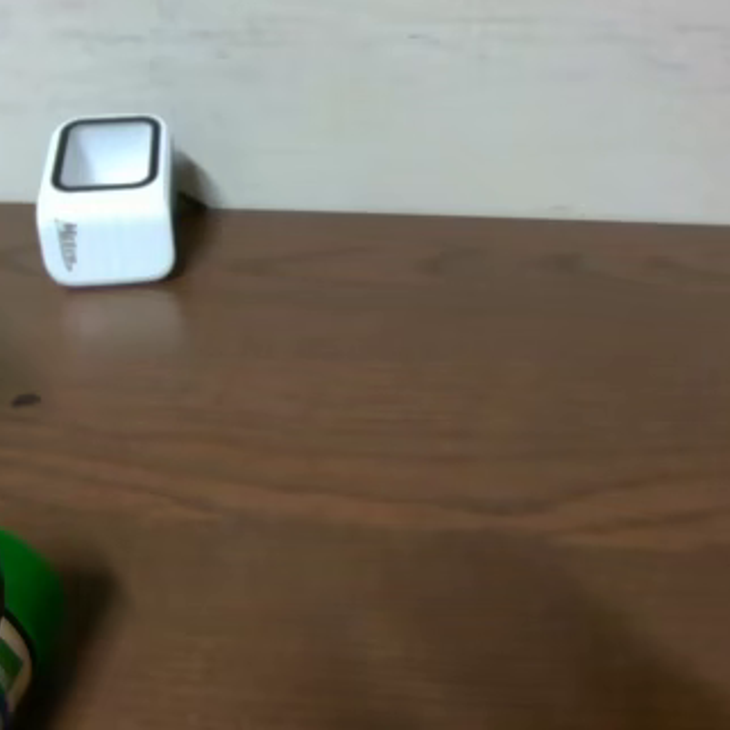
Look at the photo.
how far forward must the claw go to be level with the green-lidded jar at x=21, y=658 Approx. 9.3 cm
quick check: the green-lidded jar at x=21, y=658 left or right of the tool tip Left
